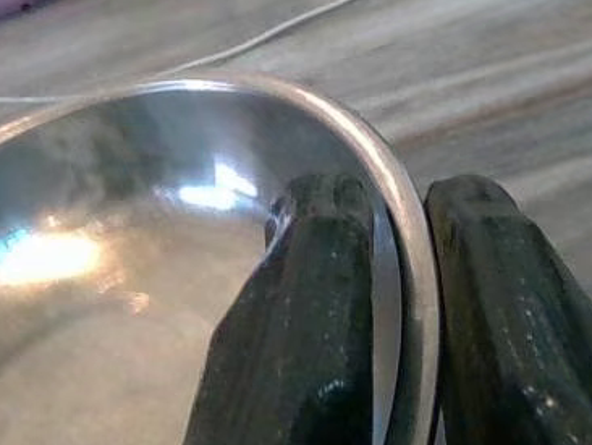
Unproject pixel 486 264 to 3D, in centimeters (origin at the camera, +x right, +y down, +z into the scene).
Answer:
(2.1, 0.5, 7.3)

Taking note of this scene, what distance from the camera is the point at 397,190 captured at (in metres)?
0.103

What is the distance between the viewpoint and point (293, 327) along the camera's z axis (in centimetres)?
6.6

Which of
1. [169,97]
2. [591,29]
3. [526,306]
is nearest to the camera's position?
[526,306]

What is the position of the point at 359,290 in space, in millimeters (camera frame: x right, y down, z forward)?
(7, 7, 72)

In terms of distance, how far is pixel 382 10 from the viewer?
323 mm

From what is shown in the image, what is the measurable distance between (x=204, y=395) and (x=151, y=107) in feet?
0.390

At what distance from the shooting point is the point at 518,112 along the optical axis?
22.2cm

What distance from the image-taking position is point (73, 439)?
15.0 cm

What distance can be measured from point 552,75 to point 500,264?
187 mm

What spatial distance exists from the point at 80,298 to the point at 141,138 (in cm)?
4.6

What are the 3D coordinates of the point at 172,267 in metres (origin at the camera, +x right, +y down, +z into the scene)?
(-0.032, 0.011, 0.176)

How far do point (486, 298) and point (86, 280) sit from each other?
136 mm

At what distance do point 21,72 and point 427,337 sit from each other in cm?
38.5

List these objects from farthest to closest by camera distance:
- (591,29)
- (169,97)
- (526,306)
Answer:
(591,29) → (169,97) → (526,306)

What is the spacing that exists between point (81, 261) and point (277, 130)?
7.1cm

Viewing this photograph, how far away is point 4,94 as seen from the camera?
1.240ft

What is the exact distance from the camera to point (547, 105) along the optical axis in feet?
0.721

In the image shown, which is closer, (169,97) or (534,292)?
(534,292)

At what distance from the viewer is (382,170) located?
10.9 centimetres

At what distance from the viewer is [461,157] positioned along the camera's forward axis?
211 millimetres

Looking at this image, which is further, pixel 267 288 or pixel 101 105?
pixel 101 105

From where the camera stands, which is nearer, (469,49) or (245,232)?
(245,232)
